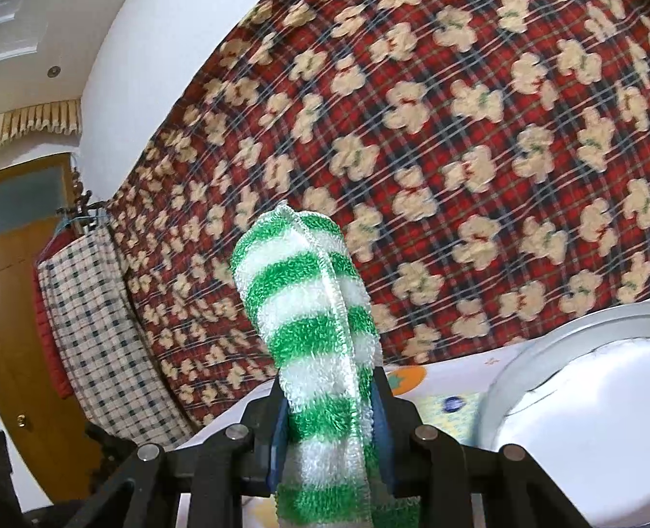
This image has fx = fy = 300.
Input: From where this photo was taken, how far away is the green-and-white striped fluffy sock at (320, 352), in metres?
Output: approx. 0.098 metres
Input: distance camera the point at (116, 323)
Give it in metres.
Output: approx. 0.901 metres
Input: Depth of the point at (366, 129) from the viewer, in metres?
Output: approx. 0.393 metres
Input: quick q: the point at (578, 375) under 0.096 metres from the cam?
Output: nope
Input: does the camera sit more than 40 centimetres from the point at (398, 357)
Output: yep
